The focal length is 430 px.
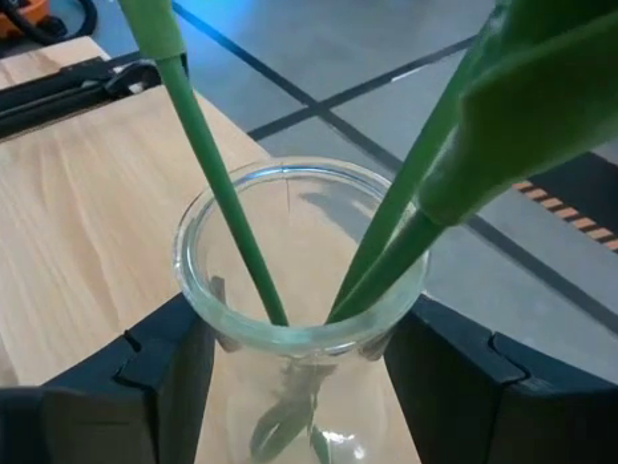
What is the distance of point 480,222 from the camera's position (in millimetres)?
1681

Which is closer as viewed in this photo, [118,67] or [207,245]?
[207,245]

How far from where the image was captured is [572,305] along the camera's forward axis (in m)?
1.492

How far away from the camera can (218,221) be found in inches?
3.49

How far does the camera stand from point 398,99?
85.31 inches

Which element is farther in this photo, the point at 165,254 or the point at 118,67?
the point at 118,67

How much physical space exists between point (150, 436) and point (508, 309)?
61.21 inches

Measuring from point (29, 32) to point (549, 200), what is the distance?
7.967 ft

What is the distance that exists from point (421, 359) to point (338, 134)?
75.27 inches

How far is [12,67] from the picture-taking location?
1.909 feet

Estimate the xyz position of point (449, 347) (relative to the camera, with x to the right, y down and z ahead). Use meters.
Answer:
(0.023, 0.019, 0.073)

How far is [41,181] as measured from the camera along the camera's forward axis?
267mm

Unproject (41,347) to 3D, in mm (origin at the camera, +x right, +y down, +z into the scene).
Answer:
(-131, 57, 200)

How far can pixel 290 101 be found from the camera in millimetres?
2075

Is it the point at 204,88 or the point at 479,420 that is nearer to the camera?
the point at 479,420

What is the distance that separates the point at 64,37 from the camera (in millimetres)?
2106

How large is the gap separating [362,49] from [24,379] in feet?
8.336
